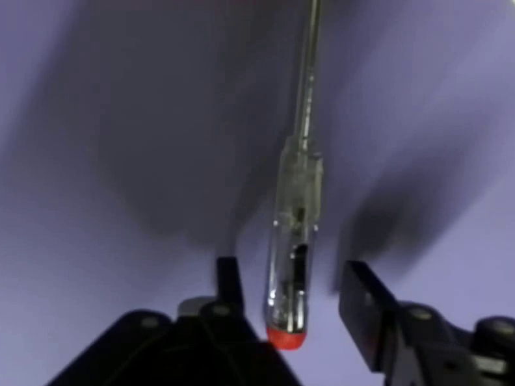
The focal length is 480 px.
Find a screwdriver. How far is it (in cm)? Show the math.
Location: (297, 194)
Opposite edges: (278, 172), (322, 177)
Size in the image = sqrt((322 - 278)**2 + (177 - 172)**2) = 44 px
Physical size ~ 1.6 cm
Distance = focal length * physical size / size in the image = 480 * 1.6 / 44 = 17.5 cm
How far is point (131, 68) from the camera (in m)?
0.160
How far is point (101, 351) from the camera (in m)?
0.106
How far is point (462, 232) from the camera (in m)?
0.179
